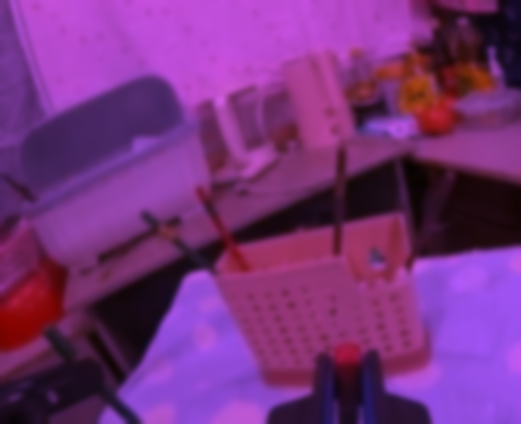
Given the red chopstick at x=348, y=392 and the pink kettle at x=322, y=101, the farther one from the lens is the pink kettle.
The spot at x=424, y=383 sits 36.7 centimeters from the camera.
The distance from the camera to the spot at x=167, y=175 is 85.4 centimeters.
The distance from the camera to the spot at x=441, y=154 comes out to 87.0 centimeters.
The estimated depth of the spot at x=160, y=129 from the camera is 101.6 centimeters.
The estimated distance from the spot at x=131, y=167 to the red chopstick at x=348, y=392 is 78.0 centimeters.
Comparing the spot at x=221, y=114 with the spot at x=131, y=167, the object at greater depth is the spot at x=221, y=114.
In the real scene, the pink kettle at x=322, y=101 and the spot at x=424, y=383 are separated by 82.0 centimeters, point to point.
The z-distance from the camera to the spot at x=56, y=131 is 89.8 centimeters.
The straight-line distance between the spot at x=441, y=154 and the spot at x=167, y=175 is 57.0 centimeters.
